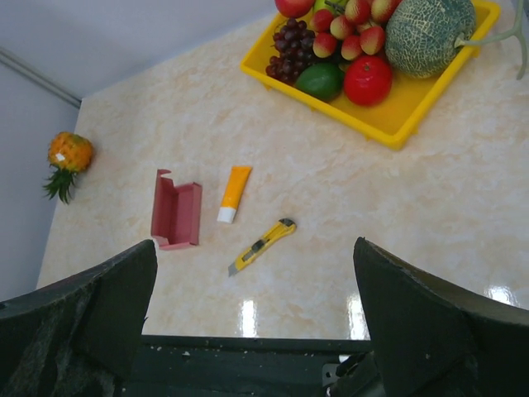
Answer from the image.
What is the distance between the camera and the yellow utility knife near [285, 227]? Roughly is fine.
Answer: Estimated at 55 centimetres.
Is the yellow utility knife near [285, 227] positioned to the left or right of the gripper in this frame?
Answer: I'm going with right.
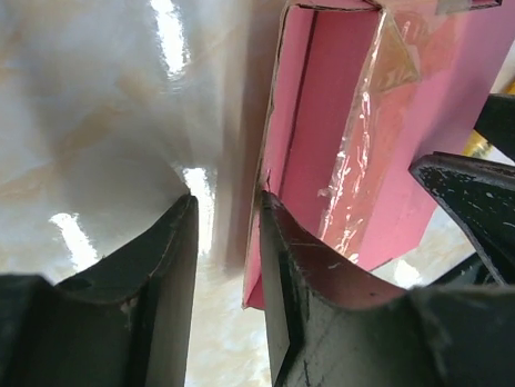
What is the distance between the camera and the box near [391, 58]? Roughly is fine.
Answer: Estimated at 12 centimetres.
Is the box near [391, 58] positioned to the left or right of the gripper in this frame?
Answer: I'm going with right.
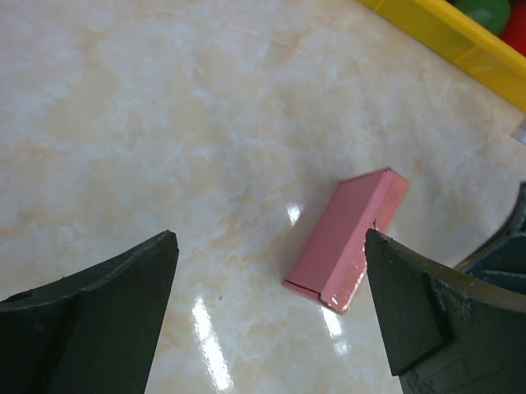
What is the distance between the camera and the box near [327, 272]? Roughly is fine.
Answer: Estimated at 25 centimetres.
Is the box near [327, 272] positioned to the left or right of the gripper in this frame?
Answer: I'm going with right.
